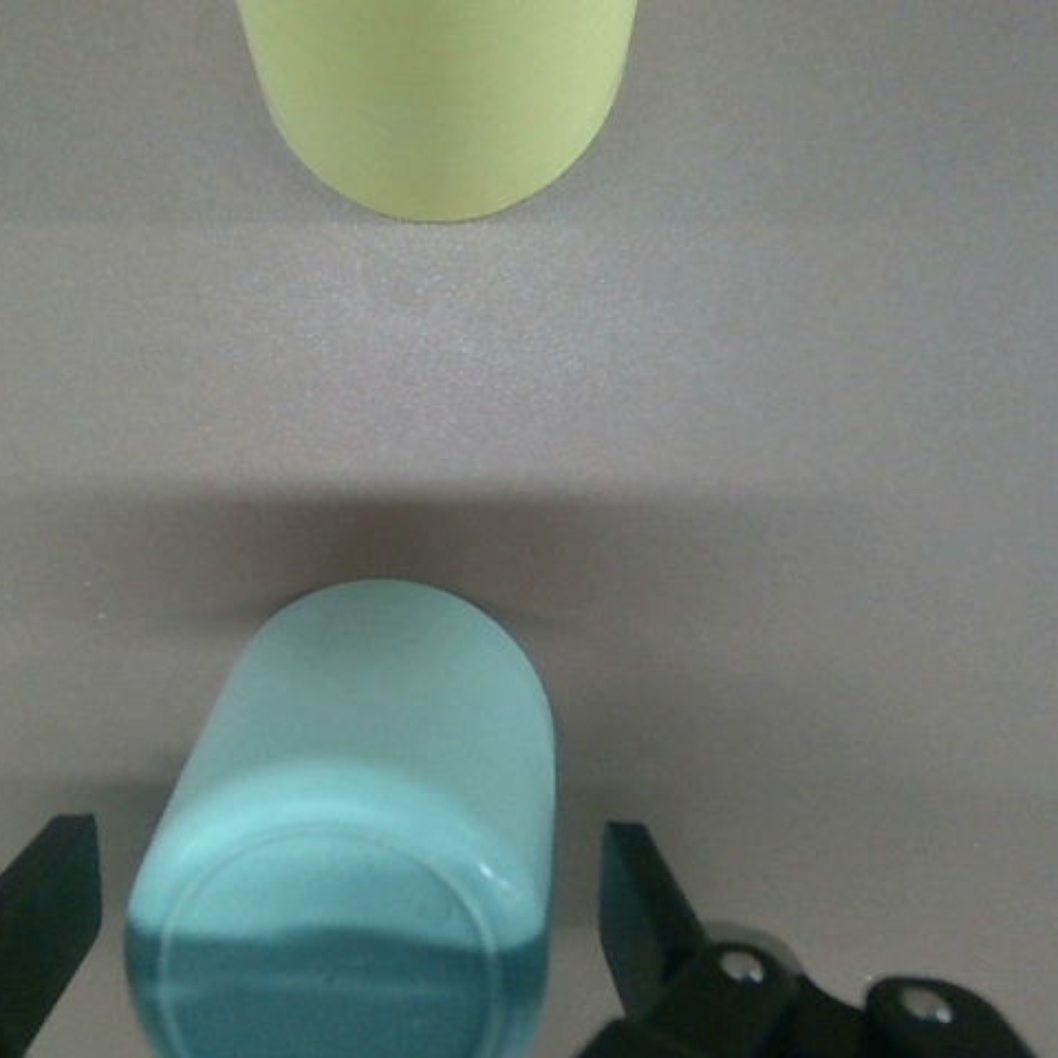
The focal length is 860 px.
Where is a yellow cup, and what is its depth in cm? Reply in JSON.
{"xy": [426, 109], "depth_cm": 13.2}
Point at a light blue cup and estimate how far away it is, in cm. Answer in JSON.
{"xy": [344, 882], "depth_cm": 10.6}
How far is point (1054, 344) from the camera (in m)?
0.174
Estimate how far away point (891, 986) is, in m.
0.101
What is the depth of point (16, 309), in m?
0.183
